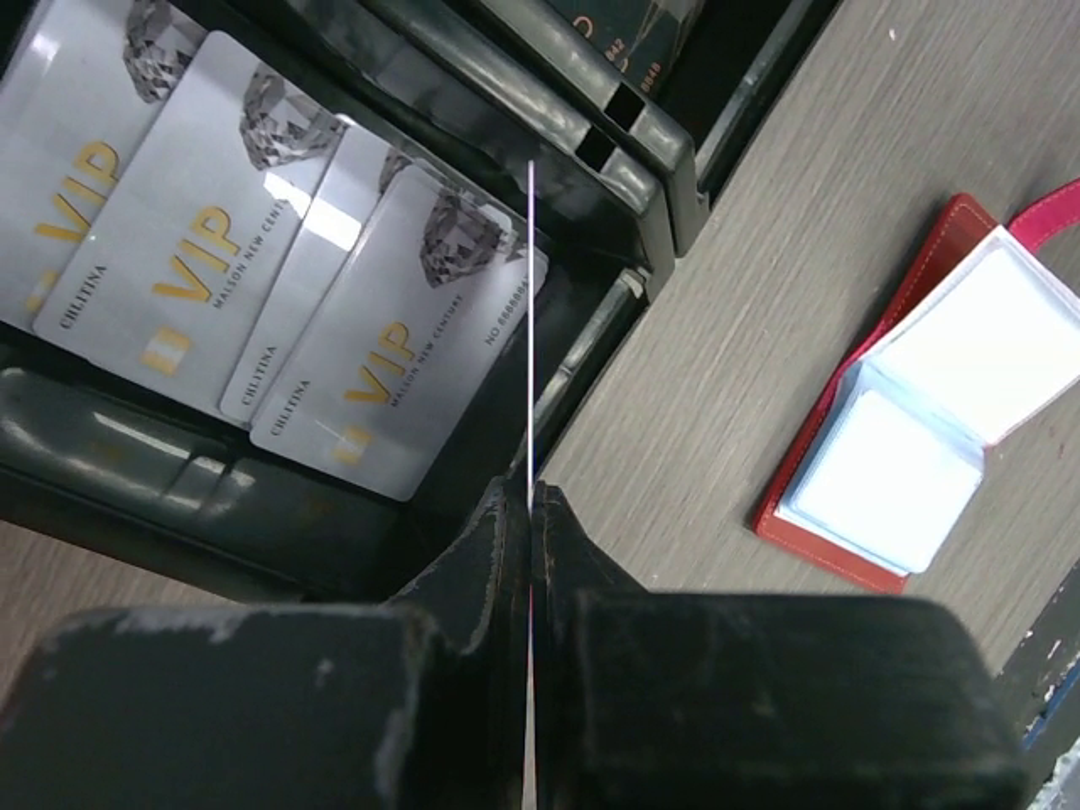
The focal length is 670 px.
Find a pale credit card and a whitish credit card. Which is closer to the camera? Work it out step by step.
Pale credit card: at (95, 68), depth ≈ 15.0 cm
Whitish credit card: at (402, 341), depth ≈ 19.3 cm
Compare the depths: 15.0 < 19.3
Closer to the camera: pale credit card
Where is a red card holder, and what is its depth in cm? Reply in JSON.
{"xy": [966, 223], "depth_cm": 25.6}
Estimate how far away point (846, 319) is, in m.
0.265
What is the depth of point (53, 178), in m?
0.154
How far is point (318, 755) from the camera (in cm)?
2.9
